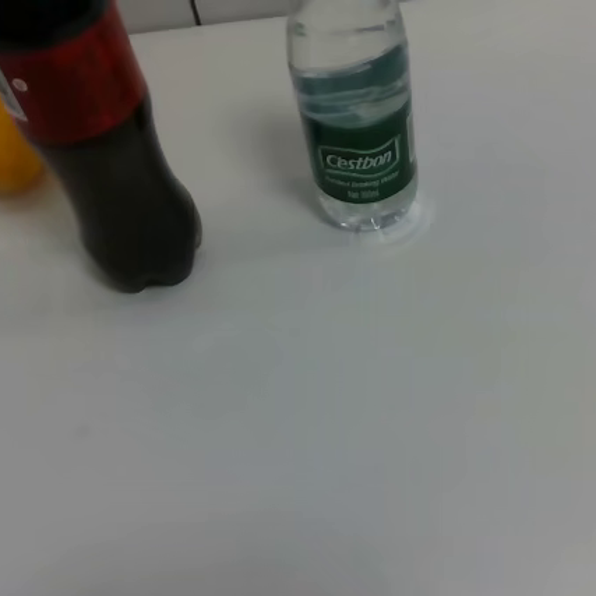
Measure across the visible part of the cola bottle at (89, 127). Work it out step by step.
Actual size ≈ 5.1 cm
Edge pixels: (42, 154), (148, 95)
Size in pixels = √((148 - 42)² + (154 - 95)²) = 121 px
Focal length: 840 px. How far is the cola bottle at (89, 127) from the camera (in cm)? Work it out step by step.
Distance = focal length · actual size / size in pixels = 840 · 5.1 / 121 = 35.4 cm
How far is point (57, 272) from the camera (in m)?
0.457
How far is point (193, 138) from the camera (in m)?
0.515
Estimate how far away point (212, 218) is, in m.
0.473
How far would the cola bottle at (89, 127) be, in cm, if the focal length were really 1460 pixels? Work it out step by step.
Distance = focal length · actual size / size in pixels = 1460 · 5.1 / 121 = 61.5 cm
